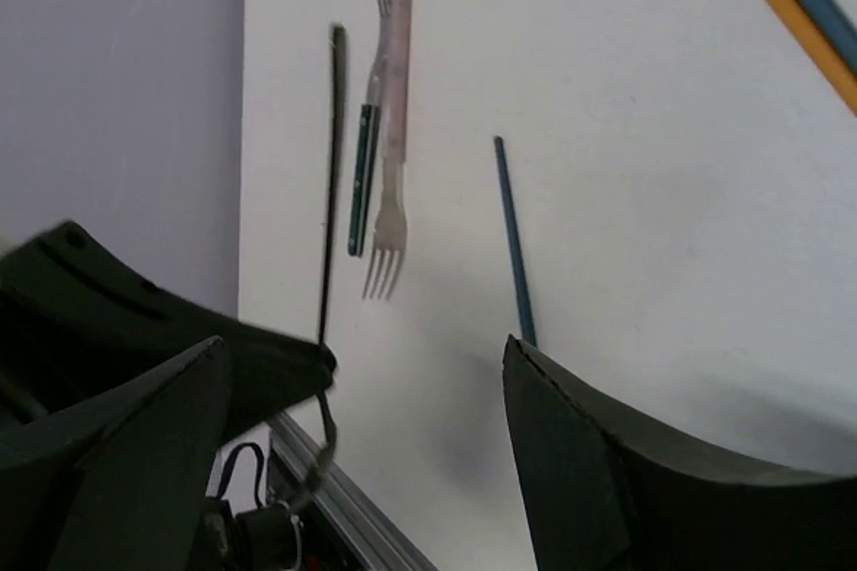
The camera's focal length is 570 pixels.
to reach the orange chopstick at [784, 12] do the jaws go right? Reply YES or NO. YES
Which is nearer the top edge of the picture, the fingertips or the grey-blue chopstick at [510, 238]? The grey-blue chopstick at [510, 238] is closer to the top edge than the fingertips.
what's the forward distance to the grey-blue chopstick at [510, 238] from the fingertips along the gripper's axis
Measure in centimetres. About 13.2 centimetres along the axis.
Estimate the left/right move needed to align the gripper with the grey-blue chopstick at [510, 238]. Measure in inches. 2.7 inches right.
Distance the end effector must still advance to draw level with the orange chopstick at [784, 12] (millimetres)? Close to 110 millimetres.
